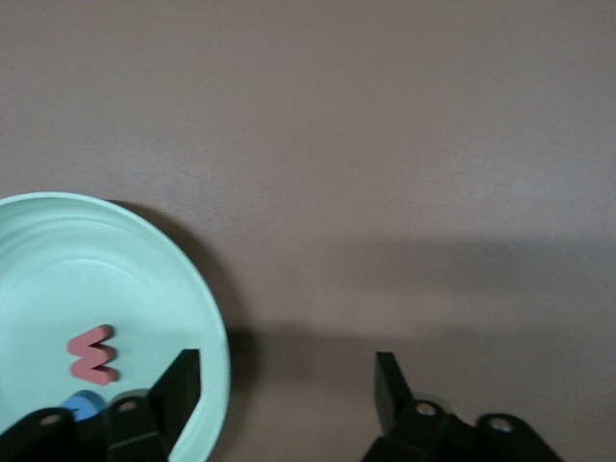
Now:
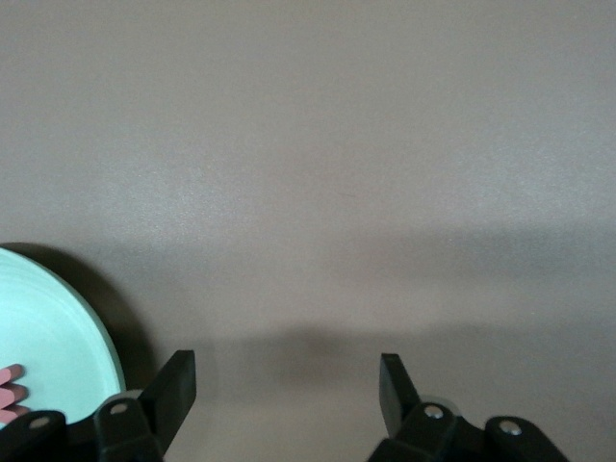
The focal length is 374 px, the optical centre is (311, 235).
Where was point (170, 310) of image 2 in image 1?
[265, 280]
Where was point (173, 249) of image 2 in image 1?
[273, 221]
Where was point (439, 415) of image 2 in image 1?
on the gripper
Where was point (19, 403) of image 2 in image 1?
[107, 364]
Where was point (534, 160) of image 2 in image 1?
out of view
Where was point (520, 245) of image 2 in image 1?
out of view
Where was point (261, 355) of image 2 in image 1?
[353, 329]
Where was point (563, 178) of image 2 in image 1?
out of view
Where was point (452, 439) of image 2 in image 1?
on the gripper
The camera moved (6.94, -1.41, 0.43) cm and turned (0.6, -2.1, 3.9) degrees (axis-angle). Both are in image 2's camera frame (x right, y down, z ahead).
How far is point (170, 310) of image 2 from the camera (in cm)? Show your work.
In image 1: (265, 280)
Lens distortion: small
With the camera's turn undone = (265, 280) rotated by (-0.6, 2.1, -3.9) degrees = (282, 286)
Disparity in x = 282 − 170 = 112 px
Pixels from centre = 282 − 311 = -29 px
Depth = (focal length × move right − pixels from centre × move ahead) ÷ disparity = (374 × 6.94 − (-29) × 0.43) ÷ 112 = (2595.56 − (-12.47)) ÷ 112 = 2608.03 ÷ 112 = 23.3 cm
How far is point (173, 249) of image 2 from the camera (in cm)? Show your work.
In image 1: (273, 221)
Lens distortion: small
With the camera's turn undone = (273, 221) rotated by (-0.6, 2.1, -3.9) degrees = (286, 227)
Disparity in x = 286 − 173 = 113 px
Pixels from centre = 286 − 311 = -25 px
Depth = (focal length × move right − pixels from centre × move ahead) ÷ disparity = (374 × 6.94 − (-25) × 0.43) ÷ 113 = (2595.56 − (-10.75)) ÷ 113 = 2606.31 ÷ 113 = 23.1 cm
